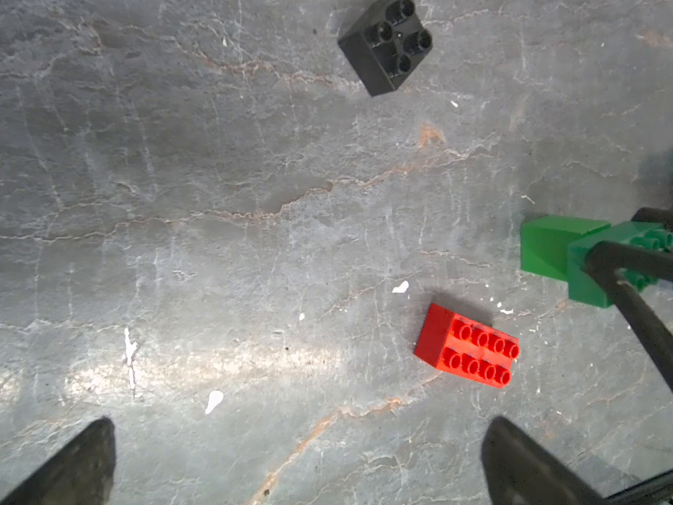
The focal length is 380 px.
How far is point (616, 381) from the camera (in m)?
0.341
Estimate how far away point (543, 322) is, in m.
0.285
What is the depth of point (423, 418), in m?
0.242
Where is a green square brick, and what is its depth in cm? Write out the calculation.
Pixel: (547, 235)
Edge pixels: (559, 279), (566, 216)
Size in the image = √((566 − 559)² + (279 − 216)²) = 63 px
True size ≈ 3.8 cm
Distance from the camera = focal length × true size / size in the image = 380 × 3.8 / 63 = 22.9 cm
